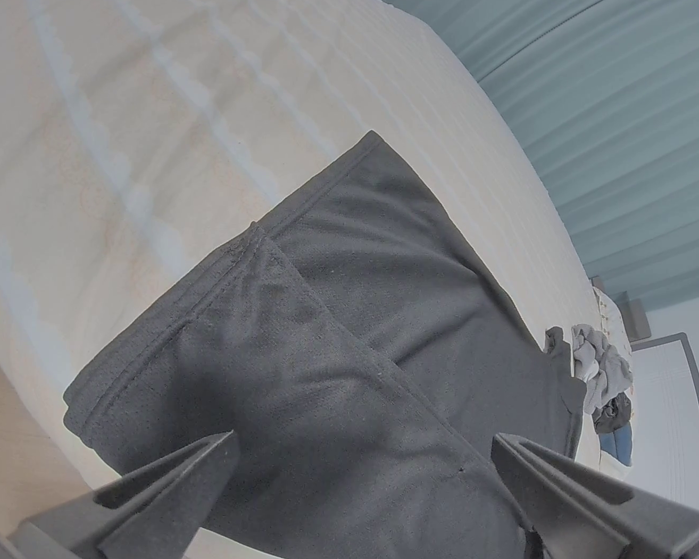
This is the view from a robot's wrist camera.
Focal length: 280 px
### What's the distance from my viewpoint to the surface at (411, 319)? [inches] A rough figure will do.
8

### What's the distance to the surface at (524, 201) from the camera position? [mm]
604

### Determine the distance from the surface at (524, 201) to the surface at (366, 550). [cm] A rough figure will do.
74

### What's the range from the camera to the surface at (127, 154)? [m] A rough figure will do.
0.13

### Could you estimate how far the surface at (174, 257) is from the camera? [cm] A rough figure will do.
13

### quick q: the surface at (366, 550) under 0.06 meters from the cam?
No.

